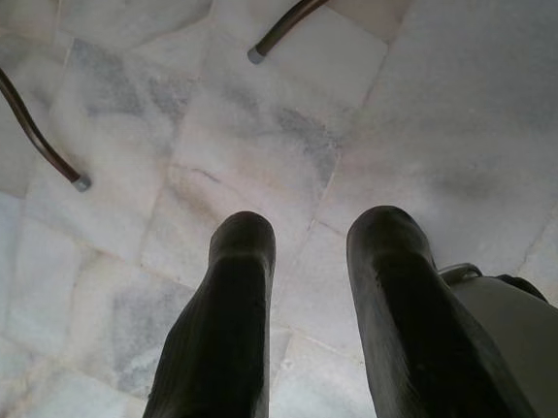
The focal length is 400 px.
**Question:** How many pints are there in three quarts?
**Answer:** Six pints

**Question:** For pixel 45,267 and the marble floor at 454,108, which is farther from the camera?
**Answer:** Pixel 45,267

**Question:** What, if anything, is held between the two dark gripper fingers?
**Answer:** Nothing

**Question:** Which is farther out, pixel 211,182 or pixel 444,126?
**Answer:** Pixel 211,182

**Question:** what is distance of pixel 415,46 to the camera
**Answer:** 52.7 cm

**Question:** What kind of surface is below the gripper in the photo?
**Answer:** A marble-like tiled floor

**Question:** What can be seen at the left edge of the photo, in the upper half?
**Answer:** It is a curved, brownish metal tube with a grey tip, which looks like a leg of some furniture.

